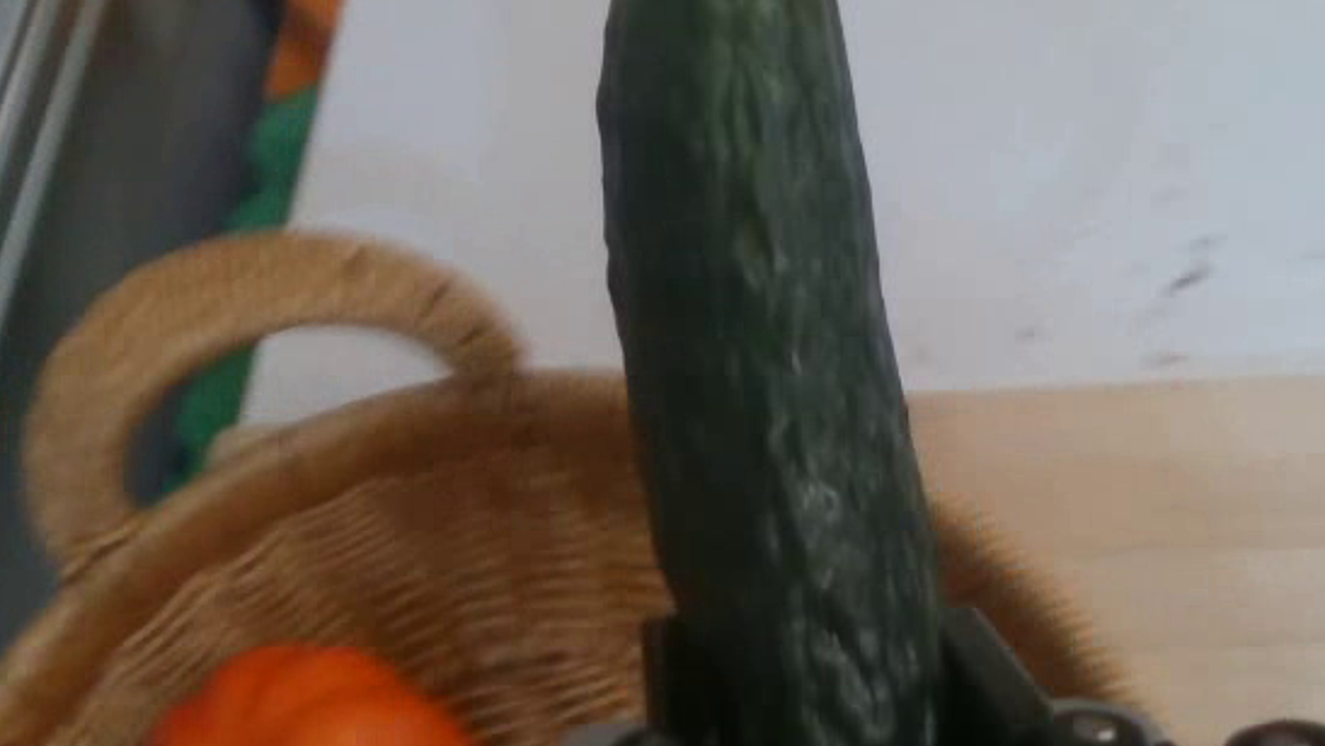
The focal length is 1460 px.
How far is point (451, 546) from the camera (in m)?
0.325
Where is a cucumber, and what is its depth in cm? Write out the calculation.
Location: (769, 403)
Edge pixels: (632, 427), (897, 379)
Size in pixels = sqrt((897 - 632)**2 + (427 - 379)**2) = 269 px
Physical size ~ 2.9 cm
Distance = focal length * physical size / size in pixels = 1460 * 2.9 / 269 = 15.7 cm
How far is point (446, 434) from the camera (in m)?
0.308
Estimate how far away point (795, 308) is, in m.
0.150
